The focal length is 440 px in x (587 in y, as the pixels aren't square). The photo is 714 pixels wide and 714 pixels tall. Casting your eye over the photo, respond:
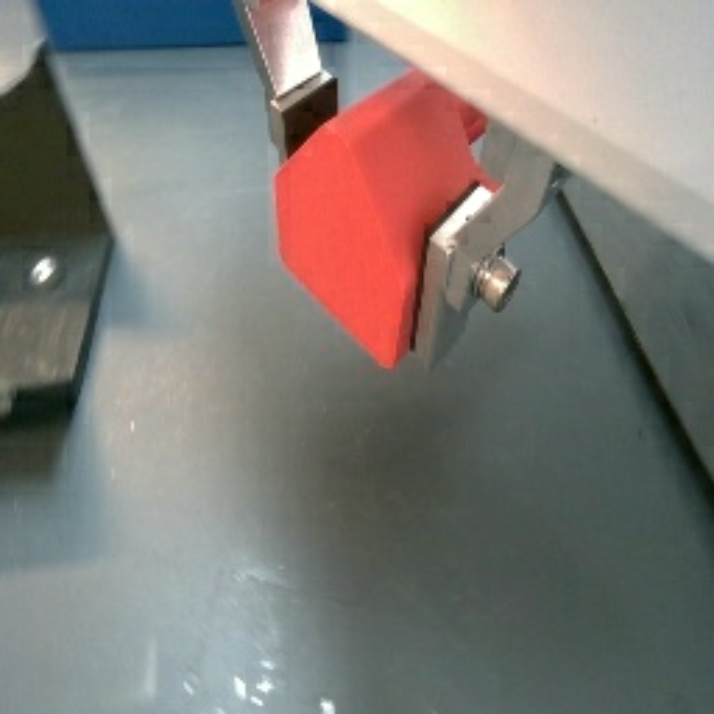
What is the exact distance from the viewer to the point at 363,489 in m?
0.168

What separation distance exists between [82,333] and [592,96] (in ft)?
0.657

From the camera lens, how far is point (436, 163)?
4.88 inches

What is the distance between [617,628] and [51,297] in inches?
9.90

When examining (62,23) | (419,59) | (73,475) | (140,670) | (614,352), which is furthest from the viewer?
(62,23)

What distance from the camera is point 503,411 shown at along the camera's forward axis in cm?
18.6

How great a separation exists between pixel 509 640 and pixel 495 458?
5.1 centimetres

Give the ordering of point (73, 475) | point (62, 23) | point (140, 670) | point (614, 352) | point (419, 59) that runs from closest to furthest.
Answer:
point (419, 59), point (140, 670), point (73, 475), point (614, 352), point (62, 23)

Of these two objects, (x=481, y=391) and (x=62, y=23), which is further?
(x=62, y=23)

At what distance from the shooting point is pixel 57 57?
32.3 centimetres

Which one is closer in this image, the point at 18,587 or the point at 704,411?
the point at 18,587

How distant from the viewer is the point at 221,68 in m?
0.321

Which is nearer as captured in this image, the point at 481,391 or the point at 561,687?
the point at 561,687

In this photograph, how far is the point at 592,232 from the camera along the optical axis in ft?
0.746

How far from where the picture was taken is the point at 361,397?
0.187 metres

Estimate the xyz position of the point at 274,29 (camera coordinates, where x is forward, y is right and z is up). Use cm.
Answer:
(12.8, -2.2, 7.3)

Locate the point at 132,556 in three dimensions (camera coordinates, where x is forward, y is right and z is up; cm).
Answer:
(15.3, -7.6, -5.3)

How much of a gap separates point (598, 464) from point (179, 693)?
0.544ft

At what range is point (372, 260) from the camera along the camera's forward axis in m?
0.120

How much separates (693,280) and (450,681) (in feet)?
0.533

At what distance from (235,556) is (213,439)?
38 millimetres

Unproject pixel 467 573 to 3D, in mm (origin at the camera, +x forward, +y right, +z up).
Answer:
(154, 42, -58)

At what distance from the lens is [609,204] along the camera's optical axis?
225 millimetres
